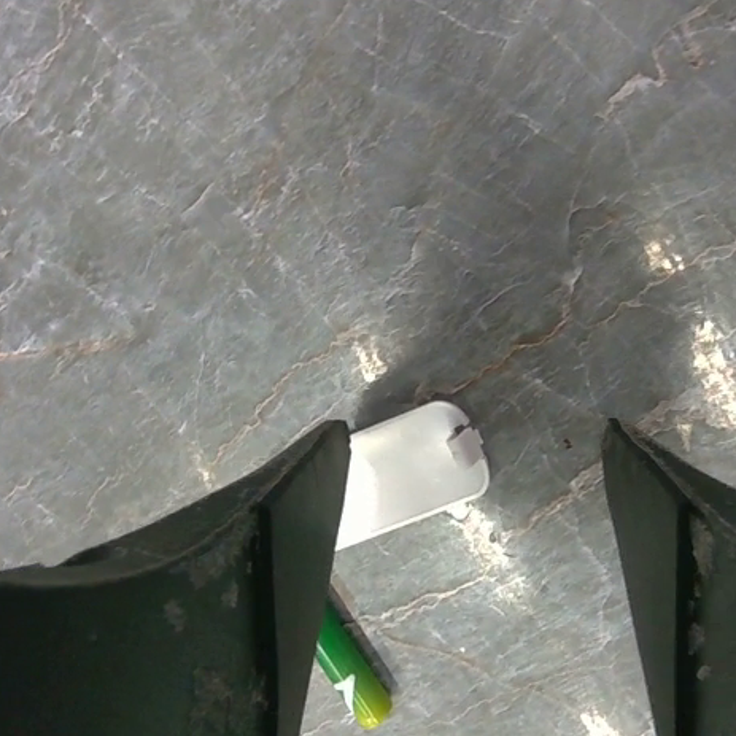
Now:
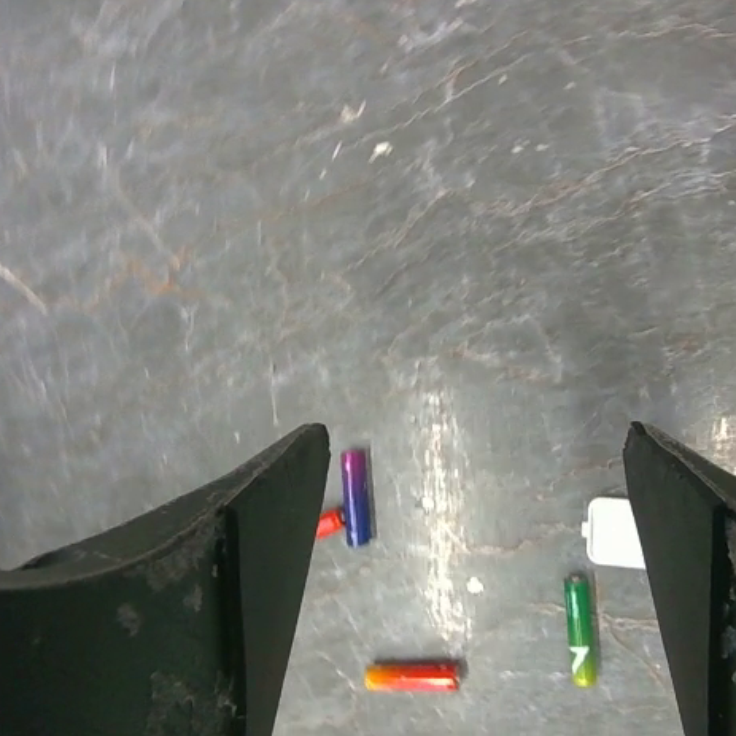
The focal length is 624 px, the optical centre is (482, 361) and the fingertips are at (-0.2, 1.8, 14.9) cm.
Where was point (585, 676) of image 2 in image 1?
[372, 711]
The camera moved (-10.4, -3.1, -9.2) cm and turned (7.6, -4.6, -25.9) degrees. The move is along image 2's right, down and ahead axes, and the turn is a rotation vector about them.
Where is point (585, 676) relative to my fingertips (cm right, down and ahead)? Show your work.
Same point in image 1: (372, 711)
Lens distortion: small
With the camera's turn undone = (372, 711) rotated by (-7.6, 4.6, 25.9) degrees = (246, 737)
Shift in x = 246 − 585 = -339 px
Pixels from centre = 246 − 482 = -236 px
Depth = (focal length × move right − pixels from centre × move ahead) ÷ shift = (624 × (-10.4) − (-236) × (-9.2)) ÷ (-339) = (-6489.6 − 2171.2) ÷ (-339) = -8660.8 ÷ (-339) = 25.5 cm
Right of the camera ≈ 4.3 cm
Down from the camera ≈ 13.0 cm
Offset = (right, down, depth) − fingertips = (4.3, 13.0, 25.5) − (-0.2, 1.8, 14.9) = (4.5, 11.2, 10.6) cm
Between the fingers? no
